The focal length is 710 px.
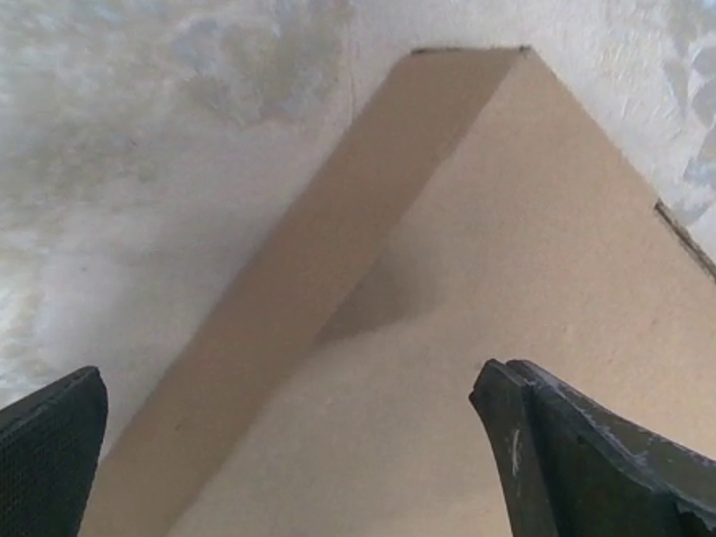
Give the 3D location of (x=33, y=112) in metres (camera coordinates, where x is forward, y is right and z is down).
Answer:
(0.179, -0.084, -0.040)

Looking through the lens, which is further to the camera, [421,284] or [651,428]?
[651,428]

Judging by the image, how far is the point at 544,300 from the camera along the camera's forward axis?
0.183m

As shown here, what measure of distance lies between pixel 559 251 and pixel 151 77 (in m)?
0.118

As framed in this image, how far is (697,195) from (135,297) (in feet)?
0.724

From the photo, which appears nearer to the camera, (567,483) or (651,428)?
(567,483)

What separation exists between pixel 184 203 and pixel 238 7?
57 millimetres

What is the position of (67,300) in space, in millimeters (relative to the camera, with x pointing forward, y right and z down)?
(194, -81, 9)

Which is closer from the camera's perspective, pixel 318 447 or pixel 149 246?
pixel 318 447

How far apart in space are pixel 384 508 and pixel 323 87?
0.120 metres

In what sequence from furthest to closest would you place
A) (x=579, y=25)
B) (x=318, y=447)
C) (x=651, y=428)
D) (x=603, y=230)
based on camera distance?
1. (x=579, y=25)
2. (x=651, y=428)
3. (x=603, y=230)
4. (x=318, y=447)

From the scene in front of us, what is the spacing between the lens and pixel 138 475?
18.4 cm

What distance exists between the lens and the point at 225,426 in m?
0.165

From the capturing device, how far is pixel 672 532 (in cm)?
8.0

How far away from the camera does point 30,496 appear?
110mm

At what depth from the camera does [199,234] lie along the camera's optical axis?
20.5 cm

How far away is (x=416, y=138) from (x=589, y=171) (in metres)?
0.044

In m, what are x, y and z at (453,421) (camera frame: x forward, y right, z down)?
(0.180, 0.024, 0.039)

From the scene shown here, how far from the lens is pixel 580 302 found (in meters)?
0.189

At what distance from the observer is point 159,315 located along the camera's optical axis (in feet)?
0.676

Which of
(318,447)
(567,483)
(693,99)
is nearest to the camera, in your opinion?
(567,483)

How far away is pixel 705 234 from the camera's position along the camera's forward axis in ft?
0.960
